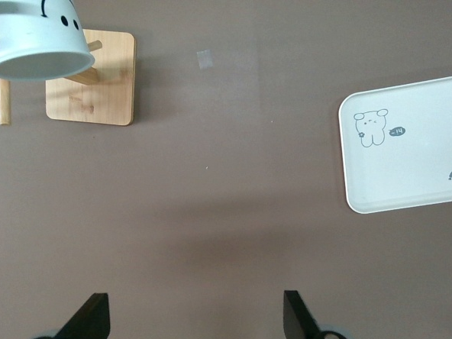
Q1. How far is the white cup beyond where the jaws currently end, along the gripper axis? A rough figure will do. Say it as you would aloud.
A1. eleven centimetres

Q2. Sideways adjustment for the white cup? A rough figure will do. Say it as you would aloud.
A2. fifteen centimetres to the left

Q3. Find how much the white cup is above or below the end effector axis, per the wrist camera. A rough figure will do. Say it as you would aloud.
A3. eighteen centimetres up

